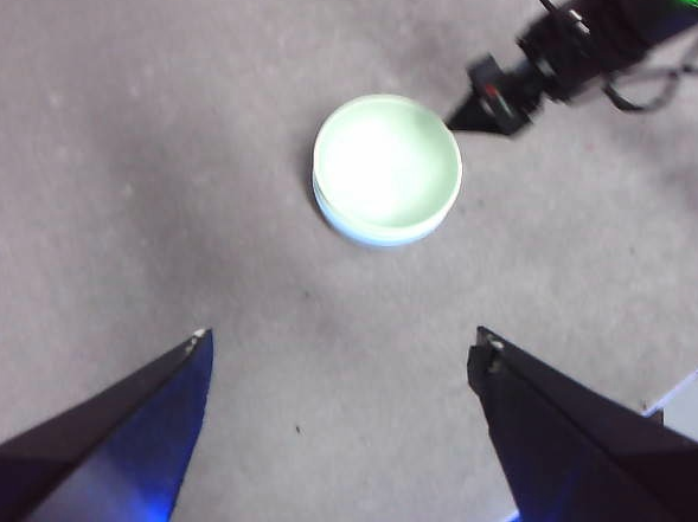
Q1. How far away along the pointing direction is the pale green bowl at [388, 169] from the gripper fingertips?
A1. Roughly 0.436 meters ahead of the tips.

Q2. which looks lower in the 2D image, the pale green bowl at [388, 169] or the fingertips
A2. The fingertips are lower in the 2D image.

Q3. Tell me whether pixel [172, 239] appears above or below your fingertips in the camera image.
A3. In the camera image, pixel [172, 239] is above the fingertips.

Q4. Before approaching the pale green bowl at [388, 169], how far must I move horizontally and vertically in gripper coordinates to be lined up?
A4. The gripper should go 0.047 meters right and 0.057 meters down.

